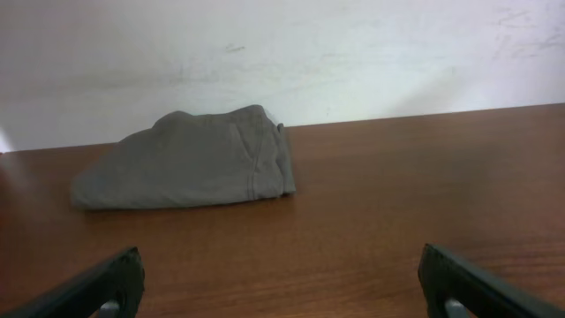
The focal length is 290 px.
Can you confirm the cloth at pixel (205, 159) lies to the right of the end effector?
no
how far do the fingers have to go forward to get to the cloth
Measure in millimeters.
344 mm
